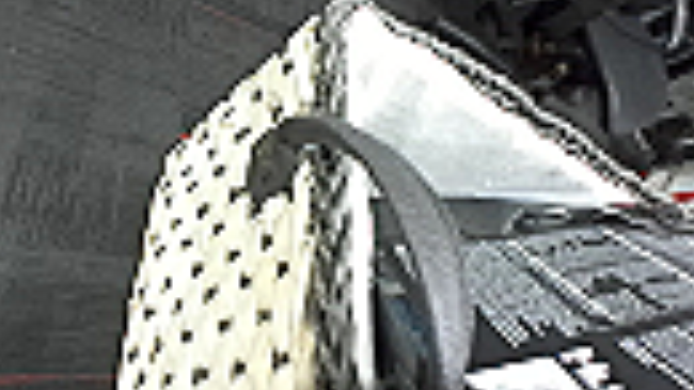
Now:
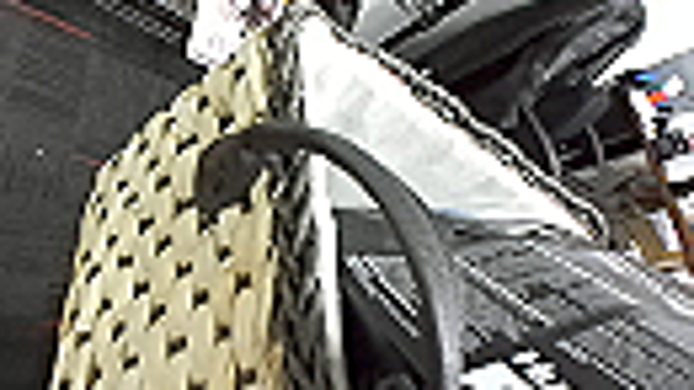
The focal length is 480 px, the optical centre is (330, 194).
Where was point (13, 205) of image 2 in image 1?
[148, 36]
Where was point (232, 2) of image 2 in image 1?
out of view
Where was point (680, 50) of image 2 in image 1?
out of view
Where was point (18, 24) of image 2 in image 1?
out of view
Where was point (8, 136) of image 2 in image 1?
out of view
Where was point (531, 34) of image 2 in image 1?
out of view
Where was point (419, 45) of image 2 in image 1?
out of view
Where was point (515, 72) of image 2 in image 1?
out of view
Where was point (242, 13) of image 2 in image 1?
out of view
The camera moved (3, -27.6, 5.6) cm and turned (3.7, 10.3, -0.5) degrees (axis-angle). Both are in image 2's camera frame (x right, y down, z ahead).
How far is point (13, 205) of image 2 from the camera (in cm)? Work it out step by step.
In image 1: (148, 36)
Lens distortion: small
With the camera's turn undone = (148, 36) rotated by (-3.7, -10.3, 0.5) degrees = (47, 55)
Shift in y = 55 − 205 = -150 px
Pixels from centre = 55 − 194 = -139 px
Depth = (focal length × move down − pixels from centre × move ahead) ÷ shift = (480 × (-27.6) − (-139) × 5.6) ÷ (-150) = (-13248 − (-778.4)) ÷ (-150) = -12469.6 ÷ (-150) = 83.1 cm
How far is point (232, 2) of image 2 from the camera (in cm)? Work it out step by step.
In image 1: out of view, so can't triangulate
Depth by eye ≈ 98.3 cm
